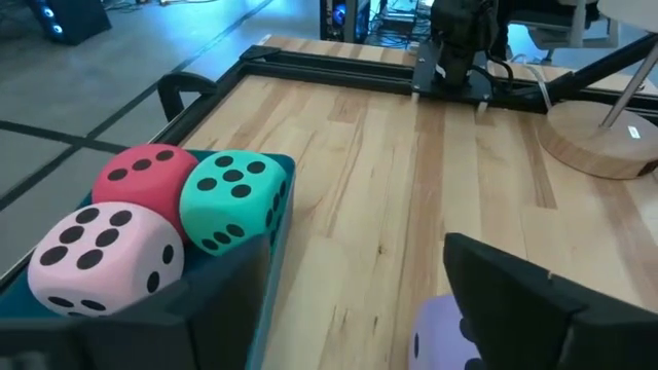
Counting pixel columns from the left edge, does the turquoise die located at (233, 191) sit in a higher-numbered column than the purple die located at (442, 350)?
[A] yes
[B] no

B

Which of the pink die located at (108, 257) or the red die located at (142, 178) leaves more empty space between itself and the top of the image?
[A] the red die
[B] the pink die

B

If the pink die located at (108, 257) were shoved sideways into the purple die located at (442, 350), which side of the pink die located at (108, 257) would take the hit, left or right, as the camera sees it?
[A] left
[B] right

B

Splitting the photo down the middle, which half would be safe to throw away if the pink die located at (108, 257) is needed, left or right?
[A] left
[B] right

B

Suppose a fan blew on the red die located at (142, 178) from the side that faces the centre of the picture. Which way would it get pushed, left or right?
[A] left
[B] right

A

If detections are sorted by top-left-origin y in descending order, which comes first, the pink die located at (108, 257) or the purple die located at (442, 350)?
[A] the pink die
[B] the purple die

B

